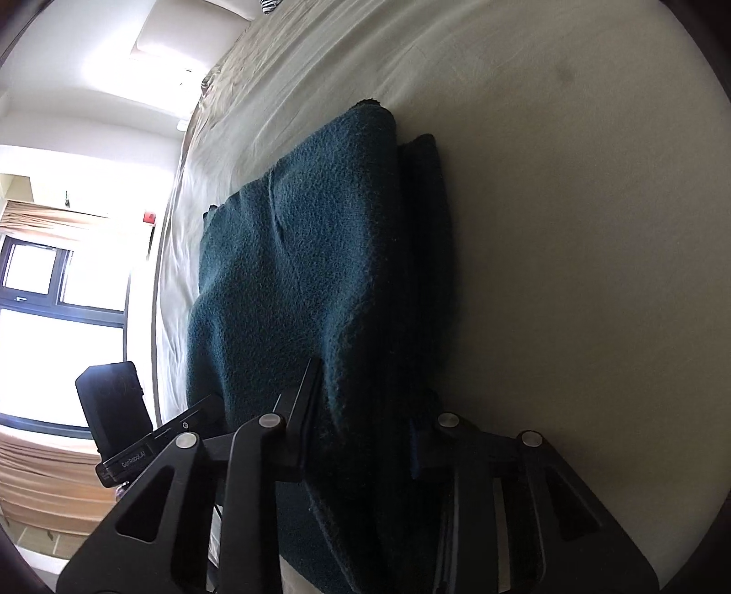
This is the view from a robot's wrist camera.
In camera coordinates, the surface at (146,448) has a depth of 13.9 centimetres.
Looking through the camera, the surface at (287,429) is about 7.7 centimetres away.
In this photo, of the surface at (135,198) and the surface at (434,297), the more distant one is the surface at (135,198).
The range from the camera to the surface at (378,345) is 9.2 centimetres.
The range from the camera to the surface at (131,243) is 191.2 centimetres.
The camera sees the surface at (388,399) at a depth of 9.0 centimetres.
